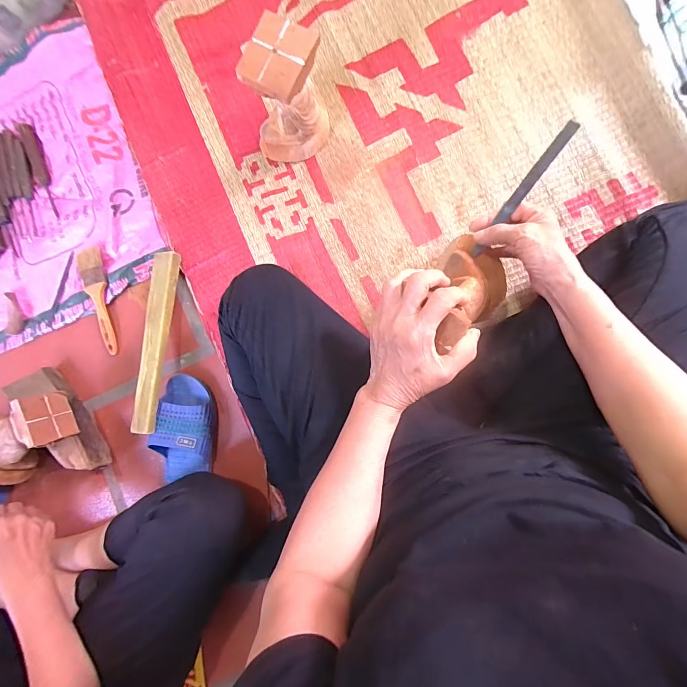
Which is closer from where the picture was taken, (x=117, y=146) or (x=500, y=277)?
(x=500, y=277)

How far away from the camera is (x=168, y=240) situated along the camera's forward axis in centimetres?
59.6

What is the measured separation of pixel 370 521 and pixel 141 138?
2.163 feet

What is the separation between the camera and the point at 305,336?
1.424 ft

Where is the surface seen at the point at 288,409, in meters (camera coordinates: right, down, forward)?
(-0.064, 0.077, 0.429)

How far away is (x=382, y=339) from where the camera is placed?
36.6 centimetres

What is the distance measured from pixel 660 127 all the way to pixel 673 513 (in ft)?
1.573

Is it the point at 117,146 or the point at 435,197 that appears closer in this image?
the point at 435,197

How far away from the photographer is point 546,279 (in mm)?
393

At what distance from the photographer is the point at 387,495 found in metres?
0.377

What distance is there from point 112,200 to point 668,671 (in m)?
0.774

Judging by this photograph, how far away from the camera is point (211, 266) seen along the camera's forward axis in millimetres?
586

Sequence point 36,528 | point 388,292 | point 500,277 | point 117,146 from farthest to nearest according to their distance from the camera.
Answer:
point 117,146 > point 36,528 > point 500,277 > point 388,292

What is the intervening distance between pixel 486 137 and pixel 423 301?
341mm

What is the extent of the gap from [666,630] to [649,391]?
211 millimetres

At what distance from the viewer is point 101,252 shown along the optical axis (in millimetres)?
600

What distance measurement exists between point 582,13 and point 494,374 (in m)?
0.507

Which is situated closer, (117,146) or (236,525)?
(236,525)

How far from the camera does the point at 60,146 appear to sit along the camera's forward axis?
2.018 feet

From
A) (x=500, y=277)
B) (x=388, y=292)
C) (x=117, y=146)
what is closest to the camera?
(x=388, y=292)

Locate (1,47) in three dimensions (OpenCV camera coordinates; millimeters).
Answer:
(-578, -500, 617)

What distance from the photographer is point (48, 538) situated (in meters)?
0.522

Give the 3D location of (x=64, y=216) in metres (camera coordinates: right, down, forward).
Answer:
(-0.475, -0.215, 0.620)
